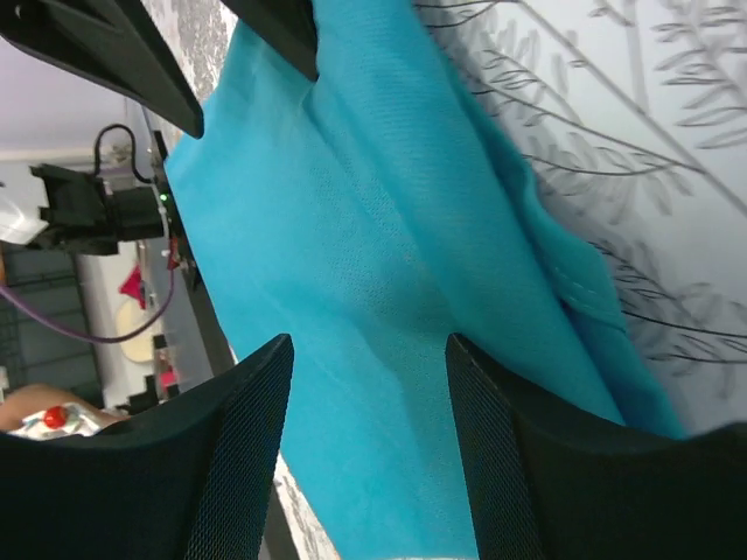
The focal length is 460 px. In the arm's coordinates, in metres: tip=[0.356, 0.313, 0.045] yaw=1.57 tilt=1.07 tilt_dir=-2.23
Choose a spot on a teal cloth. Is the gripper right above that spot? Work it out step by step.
Teal cloth: pixel (367, 221)
Where the gripper would land: (425, 328)
Error right in the image ≈ -0.034 m
Error up in the image ≈ 0.033 m
Image right, in the arm's axes = (cos(yaw), sin(yaw)) = (cos(1.57), sin(1.57)) = (0.001, 1.000)
Image up, in the arm's axes = (-sin(yaw), cos(yaw)) = (-1.000, 0.001)
Move = error right × image right + error up × image up = -0.034 × (0.001, 1.000) + 0.033 × (-1.000, 0.001) = (-0.033, -0.034) m
New position = tip + move = (0.356, 0.313) + (-0.033, -0.034) = (0.323, 0.279) m
Distance to move = √((-0.033)² + (-0.034)²) = 0.047 m
Lined up (within 0.02 m)? 0.047 ≥ 0.02, so no
